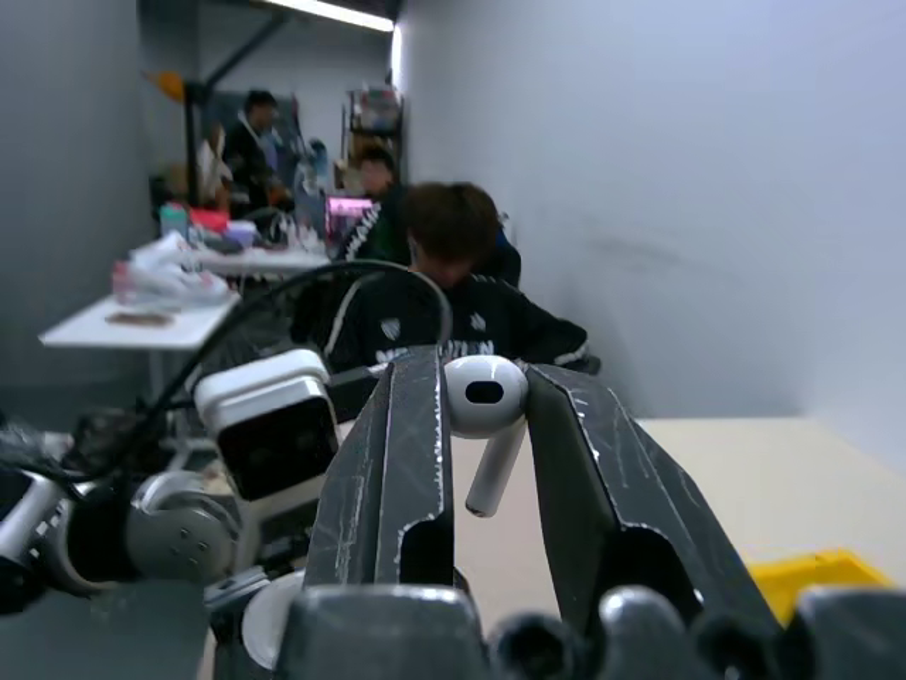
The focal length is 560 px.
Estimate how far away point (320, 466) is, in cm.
21.4
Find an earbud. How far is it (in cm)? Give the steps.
Location: (486, 386)
Endpoints: (486, 356), (486, 437)
Span in the image = 437 − 356 = 81 px
Physical span ≈ 1.4 cm
Depth = focal length × physical span / span in the image = 560 × 1.4 / 81 = 9.7 cm
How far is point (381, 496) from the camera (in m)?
0.062
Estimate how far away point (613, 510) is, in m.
0.061
